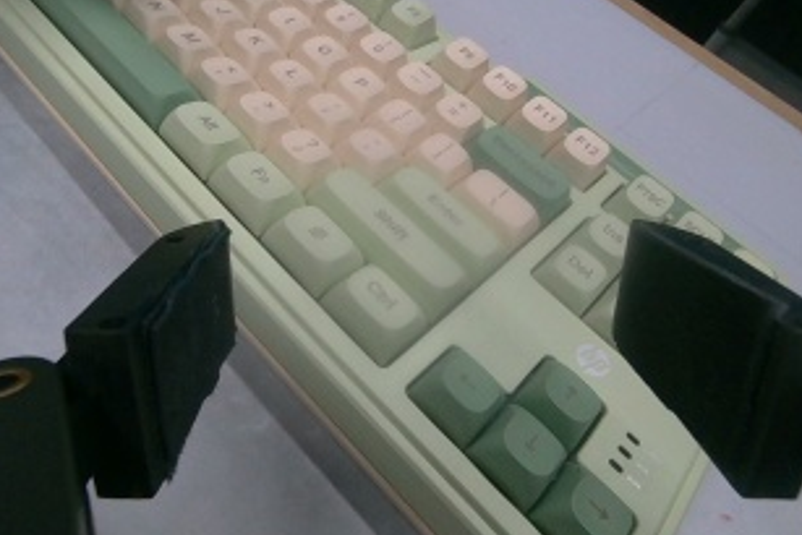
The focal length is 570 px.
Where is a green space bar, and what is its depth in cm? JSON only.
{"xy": [126, 58], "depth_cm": 16.7}
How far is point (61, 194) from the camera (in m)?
0.164
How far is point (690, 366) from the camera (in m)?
0.083
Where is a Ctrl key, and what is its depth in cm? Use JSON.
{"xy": [372, 306], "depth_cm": 13.8}
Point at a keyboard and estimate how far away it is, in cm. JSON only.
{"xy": [267, 90], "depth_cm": 18.2}
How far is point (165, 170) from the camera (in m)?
0.154
